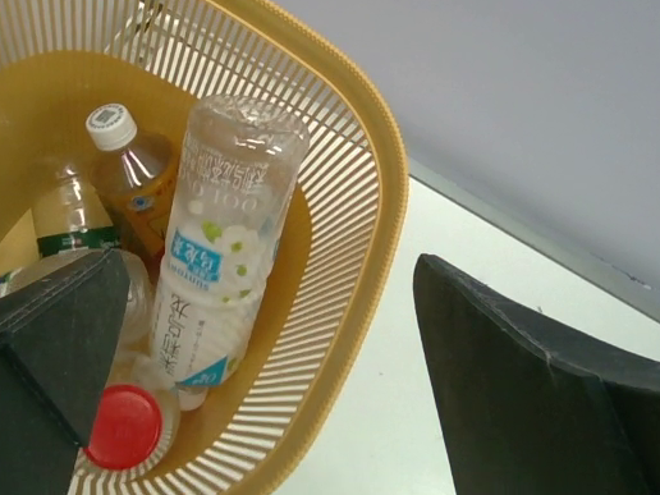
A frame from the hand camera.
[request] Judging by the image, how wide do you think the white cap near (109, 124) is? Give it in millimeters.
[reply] 30 millimeters
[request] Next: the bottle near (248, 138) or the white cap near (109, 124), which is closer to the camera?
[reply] the bottle
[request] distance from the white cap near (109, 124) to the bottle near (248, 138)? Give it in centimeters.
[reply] 14.9 centimeters
